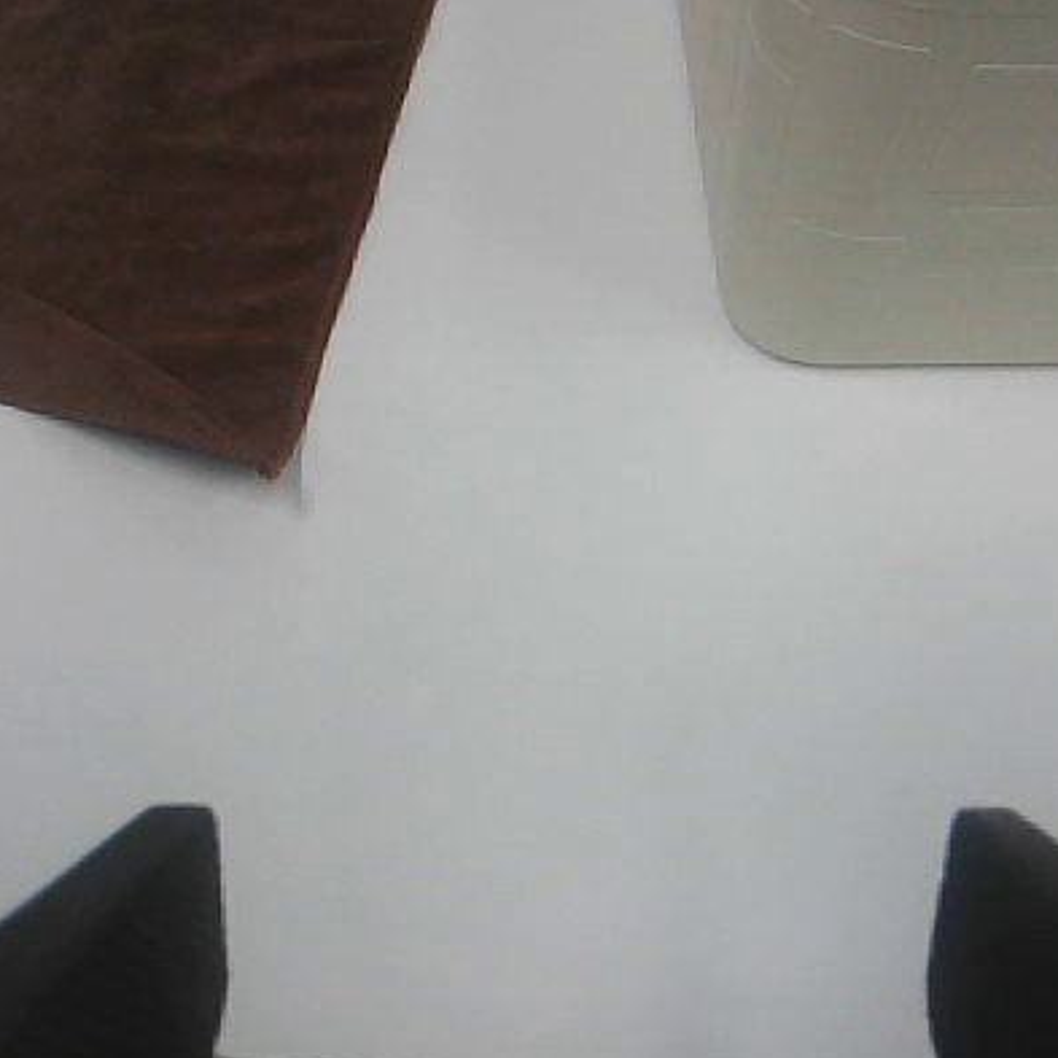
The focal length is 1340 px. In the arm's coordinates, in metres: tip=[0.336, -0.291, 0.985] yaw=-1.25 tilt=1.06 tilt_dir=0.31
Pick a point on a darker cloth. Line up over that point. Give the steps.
Darker cloth: pixel (68, 184)
Where the gripper would land: below the image
Gap right in the image ≈ -0.167 m
Gap up in the image ≈ 0.351 m
Image right, in the arm's axes = (cos(yaw), sin(yaw)) = (cos(-1.25), sin(-1.25)) = (0.315, -0.949)
Image up, in the arm's axes = (-sin(yaw), cos(yaw)) = (0.949, 0.315)
Move = gap right × image right + gap up × image up = -0.167 × (0.315, -0.949) + 0.351 × (0.949, 0.315) = (0.280, 0.269) m
New position = tip + move = (0.336, -0.291) + (0.280, 0.269) = (0.616, -0.022) m
Length of the move = √(0.280² + 0.269²) = 0.388 m
Lined up before the move (within 0.02 m)? 0.388 ≥ 0.02, so no
